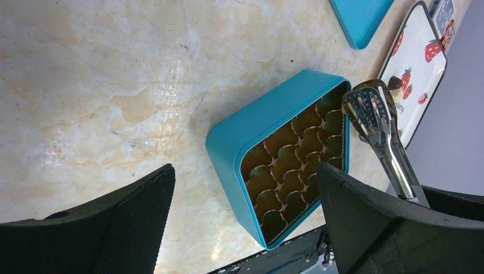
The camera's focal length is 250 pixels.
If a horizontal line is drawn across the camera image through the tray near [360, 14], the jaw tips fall below it.
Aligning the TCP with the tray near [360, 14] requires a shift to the right.
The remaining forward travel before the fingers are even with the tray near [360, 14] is 28.4 cm.
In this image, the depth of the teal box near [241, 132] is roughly 24.7 cm.
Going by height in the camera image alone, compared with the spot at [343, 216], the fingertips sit higher.
